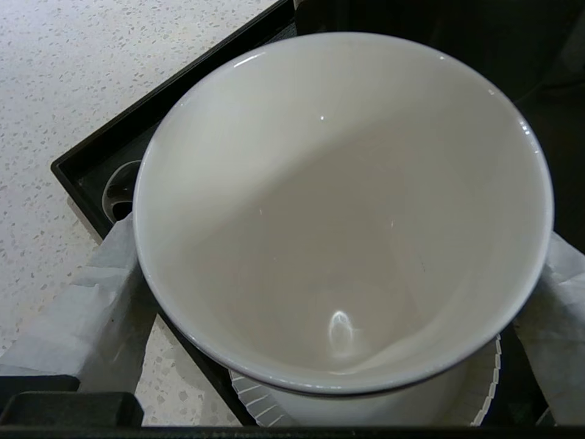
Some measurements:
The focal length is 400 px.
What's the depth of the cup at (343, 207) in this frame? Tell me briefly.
About 14.6 cm from the camera.
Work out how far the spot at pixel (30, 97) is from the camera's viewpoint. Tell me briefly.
Close to 29.8 cm.
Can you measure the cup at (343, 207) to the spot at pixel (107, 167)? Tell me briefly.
~17.0 cm
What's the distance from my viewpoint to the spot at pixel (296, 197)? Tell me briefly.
Looks like 14.8 cm.
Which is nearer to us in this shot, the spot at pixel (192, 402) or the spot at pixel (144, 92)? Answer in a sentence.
The spot at pixel (192, 402) is in front.
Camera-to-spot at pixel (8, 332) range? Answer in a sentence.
It's roughly 21.0 cm from the lens.
